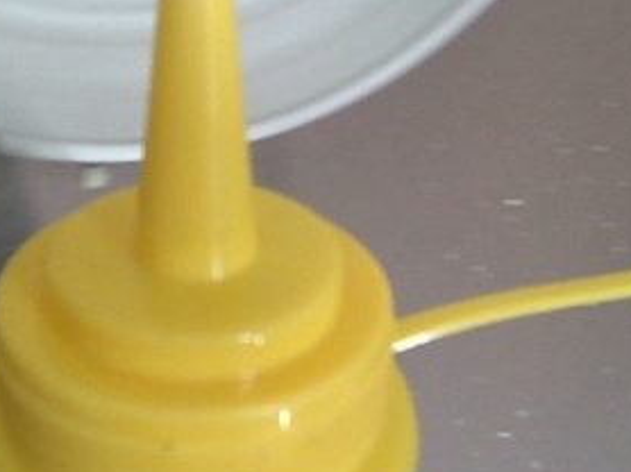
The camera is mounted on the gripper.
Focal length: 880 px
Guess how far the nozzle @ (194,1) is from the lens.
7.5 cm
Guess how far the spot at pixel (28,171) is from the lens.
17.3 cm
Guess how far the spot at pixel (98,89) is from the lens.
15.5 cm
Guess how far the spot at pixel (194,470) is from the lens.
7.6 cm
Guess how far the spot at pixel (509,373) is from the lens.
30.6 cm
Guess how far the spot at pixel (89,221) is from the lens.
8.8 cm
